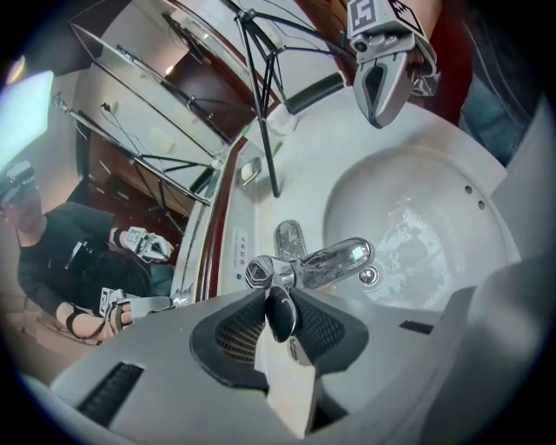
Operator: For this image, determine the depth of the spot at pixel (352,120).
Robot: 13.0 inches
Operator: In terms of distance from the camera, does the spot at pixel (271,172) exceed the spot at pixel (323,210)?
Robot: yes
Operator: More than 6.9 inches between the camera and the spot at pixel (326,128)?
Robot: yes
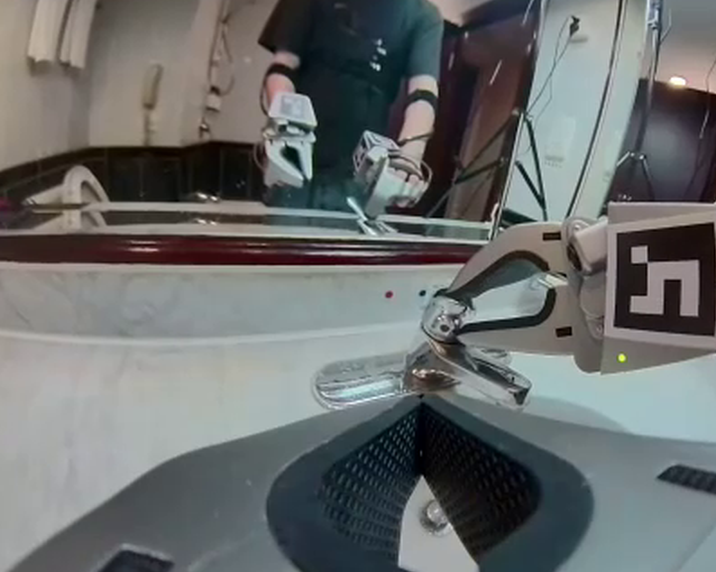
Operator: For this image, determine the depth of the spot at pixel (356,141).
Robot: 30.4 inches
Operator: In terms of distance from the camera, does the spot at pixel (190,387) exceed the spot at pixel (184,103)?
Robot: no
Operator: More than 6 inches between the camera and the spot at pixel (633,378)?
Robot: yes
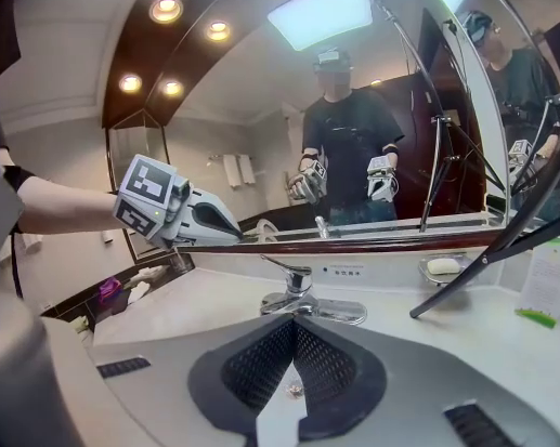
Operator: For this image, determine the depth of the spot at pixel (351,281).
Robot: 14.4 inches
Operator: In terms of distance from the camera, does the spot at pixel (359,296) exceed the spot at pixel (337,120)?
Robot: no
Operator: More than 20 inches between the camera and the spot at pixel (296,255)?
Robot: no
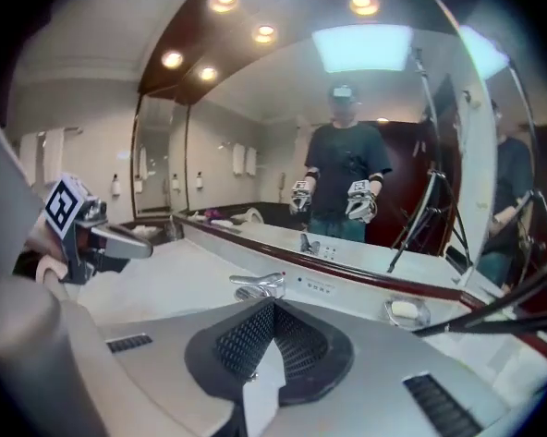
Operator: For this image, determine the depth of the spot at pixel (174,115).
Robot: 40.8 inches
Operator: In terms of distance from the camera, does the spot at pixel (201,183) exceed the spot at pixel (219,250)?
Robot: yes
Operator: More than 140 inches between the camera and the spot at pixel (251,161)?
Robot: no
